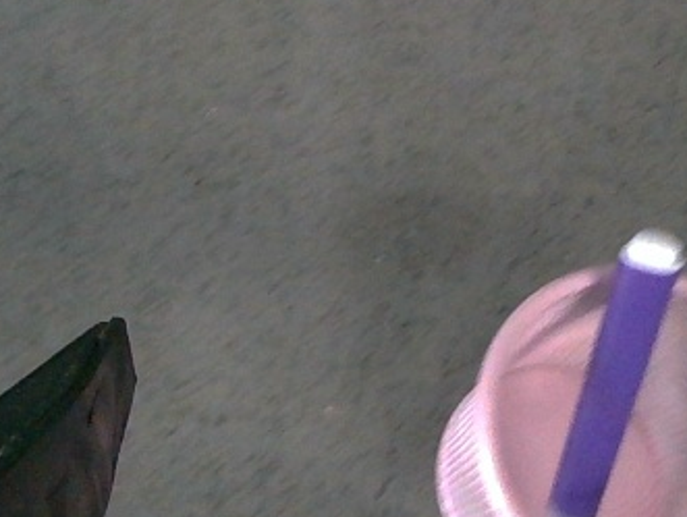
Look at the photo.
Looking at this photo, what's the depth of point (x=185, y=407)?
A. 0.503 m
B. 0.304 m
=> B
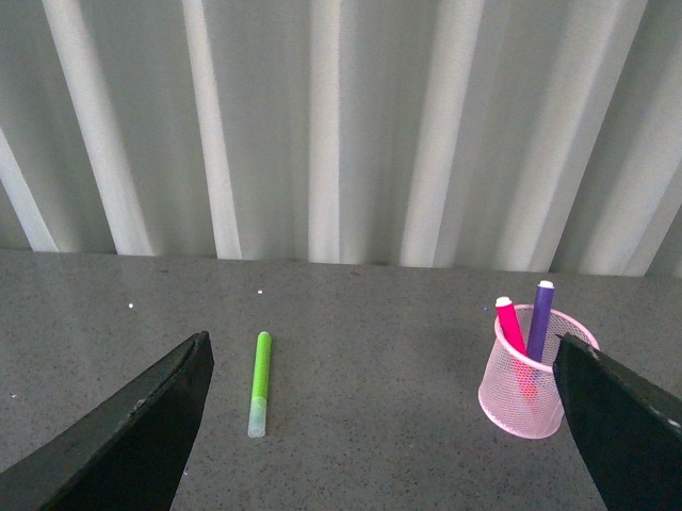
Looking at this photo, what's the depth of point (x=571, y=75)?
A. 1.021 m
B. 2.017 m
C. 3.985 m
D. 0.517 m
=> D
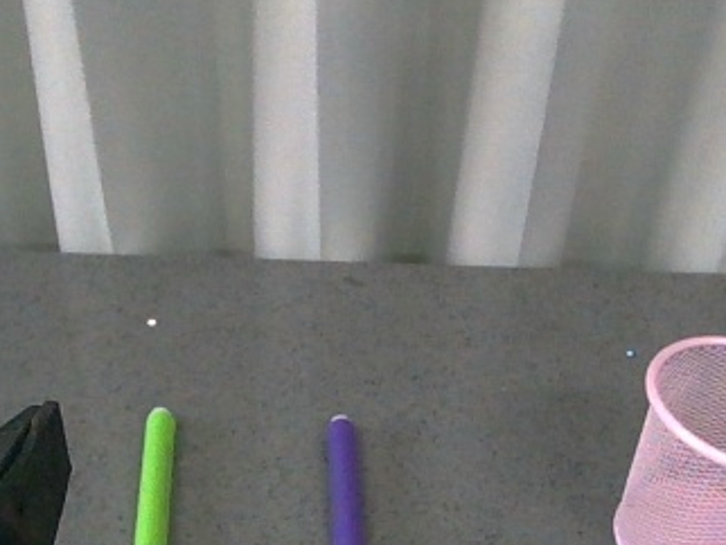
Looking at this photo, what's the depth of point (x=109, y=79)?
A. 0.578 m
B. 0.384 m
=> A
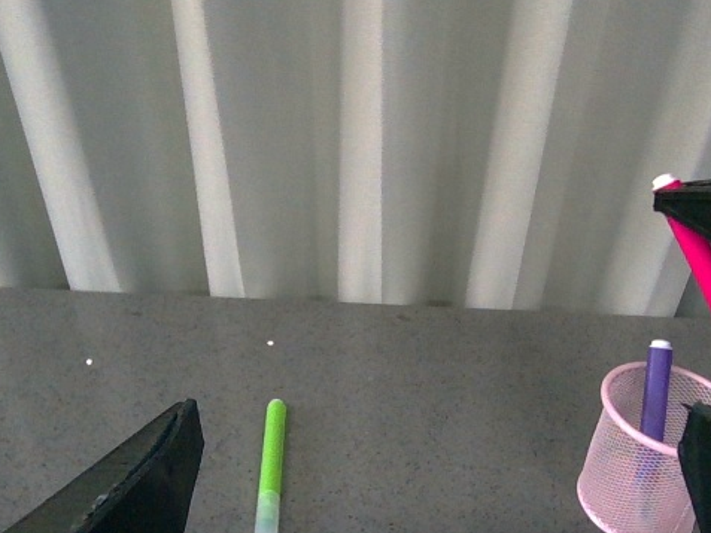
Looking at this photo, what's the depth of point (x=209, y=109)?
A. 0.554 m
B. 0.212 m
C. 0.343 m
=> A
